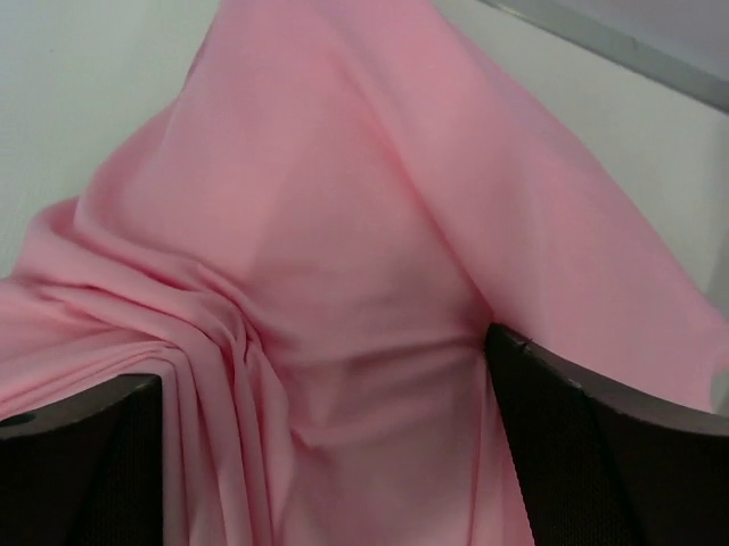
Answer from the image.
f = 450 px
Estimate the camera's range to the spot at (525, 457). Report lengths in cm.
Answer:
11.4 centimeters
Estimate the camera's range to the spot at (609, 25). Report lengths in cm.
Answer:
32.9 centimeters
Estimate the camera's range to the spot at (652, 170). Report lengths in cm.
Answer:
34.6 centimeters
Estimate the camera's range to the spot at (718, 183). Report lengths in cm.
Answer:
35.0 centimeters
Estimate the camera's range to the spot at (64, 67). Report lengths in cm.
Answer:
28.3 centimeters
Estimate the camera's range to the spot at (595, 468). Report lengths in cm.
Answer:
8.1 centimeters
